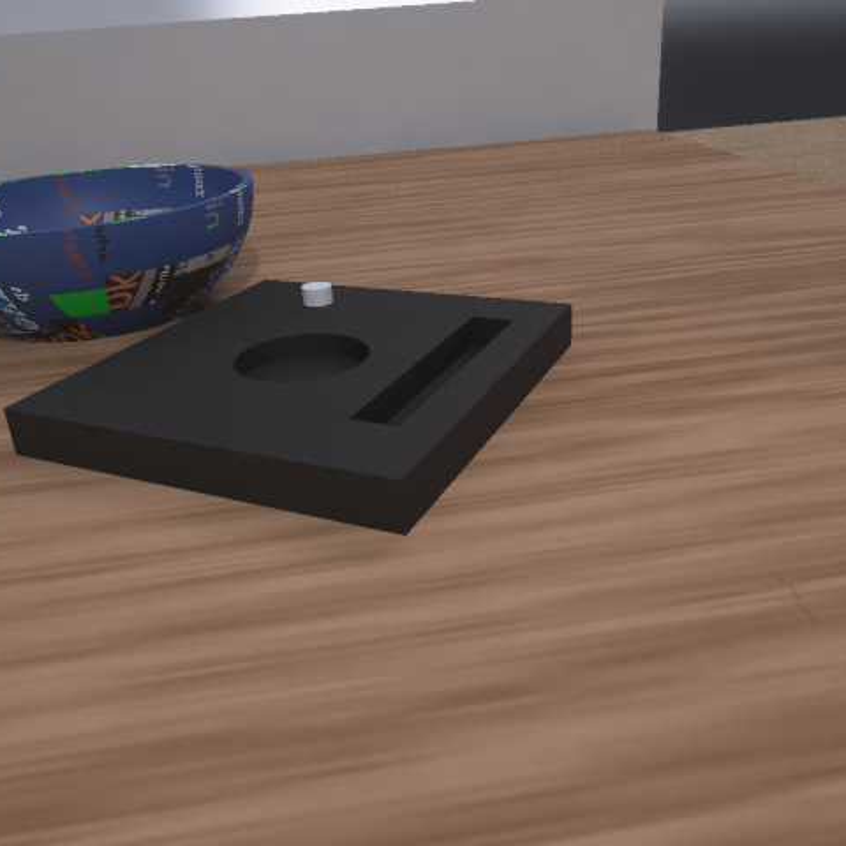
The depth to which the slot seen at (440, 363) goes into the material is 1.0 centimetres.
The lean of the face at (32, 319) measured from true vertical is 40°.
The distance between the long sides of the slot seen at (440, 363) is 1.4 centimetres.
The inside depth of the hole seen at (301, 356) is 0.7 centimetres.
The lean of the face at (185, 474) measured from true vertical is 0°.
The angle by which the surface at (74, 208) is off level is 70°.
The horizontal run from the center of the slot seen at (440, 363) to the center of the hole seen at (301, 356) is 4.4 centimetres.
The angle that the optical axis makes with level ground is 25°.
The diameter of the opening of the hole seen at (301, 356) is 4.1 centimetres.
